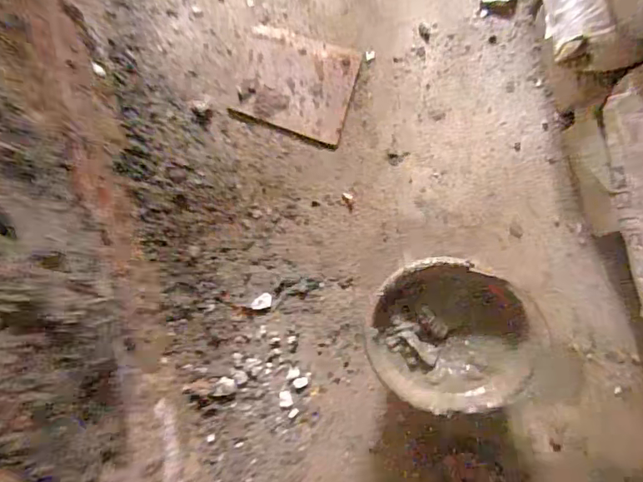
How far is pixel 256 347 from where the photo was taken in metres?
0.934

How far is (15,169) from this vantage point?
0.656m

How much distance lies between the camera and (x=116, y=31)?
1.021m

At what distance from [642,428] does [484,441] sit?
0.880 feet

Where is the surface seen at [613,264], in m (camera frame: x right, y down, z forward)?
(0.506, 0.040, 0.861)

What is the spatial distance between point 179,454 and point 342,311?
0.362m

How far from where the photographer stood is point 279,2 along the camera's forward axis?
98.8cm

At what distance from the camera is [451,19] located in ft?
3.127

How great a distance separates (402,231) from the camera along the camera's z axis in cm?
91.8

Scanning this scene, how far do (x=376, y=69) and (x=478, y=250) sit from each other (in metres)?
0.392

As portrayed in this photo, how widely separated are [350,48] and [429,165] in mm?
270

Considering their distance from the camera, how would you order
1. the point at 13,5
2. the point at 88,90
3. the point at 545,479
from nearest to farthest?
the point at 13,5 → the point at 545,479 → the point at 88,90

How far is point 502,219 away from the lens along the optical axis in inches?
36.51

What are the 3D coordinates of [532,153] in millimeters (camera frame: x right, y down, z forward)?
(388, -160, 913)

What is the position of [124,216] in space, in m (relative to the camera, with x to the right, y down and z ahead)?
(-0.366, -0.047, 0.948)

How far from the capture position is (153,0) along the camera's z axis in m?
1.020

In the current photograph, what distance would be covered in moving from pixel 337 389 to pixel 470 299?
0.307 meters

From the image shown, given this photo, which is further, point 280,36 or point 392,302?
point 280,36

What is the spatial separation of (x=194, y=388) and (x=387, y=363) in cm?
37.1

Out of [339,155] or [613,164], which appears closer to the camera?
[613,164]

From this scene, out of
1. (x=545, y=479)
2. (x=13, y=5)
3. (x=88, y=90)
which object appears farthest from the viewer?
(x=88, y=90)

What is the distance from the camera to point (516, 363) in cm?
75.2

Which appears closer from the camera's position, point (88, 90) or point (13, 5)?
point (13, 5)
